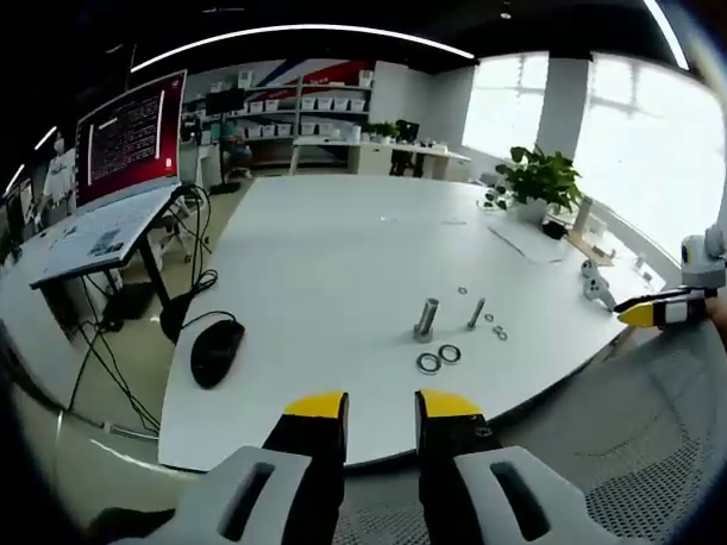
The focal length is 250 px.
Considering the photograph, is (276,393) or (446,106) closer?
(276,393)

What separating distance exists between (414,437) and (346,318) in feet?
0.683

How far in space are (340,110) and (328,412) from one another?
5848 millimetres

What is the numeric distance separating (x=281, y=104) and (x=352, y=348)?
577.7 centimetres

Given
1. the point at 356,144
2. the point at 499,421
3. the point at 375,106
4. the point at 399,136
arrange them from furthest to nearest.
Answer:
the point at 375,106
the point at 399,136
the point at 356,144
the point at 499,421

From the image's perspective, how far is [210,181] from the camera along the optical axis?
10.957 ft

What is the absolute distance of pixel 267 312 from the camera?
38.3 cm

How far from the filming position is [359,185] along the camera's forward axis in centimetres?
104.2

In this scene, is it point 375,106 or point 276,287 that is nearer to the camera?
point 276,287

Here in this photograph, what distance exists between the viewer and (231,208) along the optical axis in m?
2.845

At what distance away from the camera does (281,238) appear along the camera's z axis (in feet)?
1.933

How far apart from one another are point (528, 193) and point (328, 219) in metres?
0.815

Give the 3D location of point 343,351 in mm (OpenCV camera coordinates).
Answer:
(-28, 108, 334)

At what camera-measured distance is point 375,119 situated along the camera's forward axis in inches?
195.06

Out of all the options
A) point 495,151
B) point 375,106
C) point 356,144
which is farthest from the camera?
point 375,106

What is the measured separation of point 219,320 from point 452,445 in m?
0.392

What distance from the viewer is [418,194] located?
1009mm

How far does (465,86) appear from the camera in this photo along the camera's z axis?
3588mm

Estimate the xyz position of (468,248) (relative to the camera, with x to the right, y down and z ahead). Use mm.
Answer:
(278, -67, 629)

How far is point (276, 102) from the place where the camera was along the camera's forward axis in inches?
170.08

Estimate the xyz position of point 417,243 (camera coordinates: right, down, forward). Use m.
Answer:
(0.134, -0.074, 0.623)

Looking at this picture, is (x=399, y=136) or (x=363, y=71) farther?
(x=363, y=71)

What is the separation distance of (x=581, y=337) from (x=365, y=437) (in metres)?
0.470
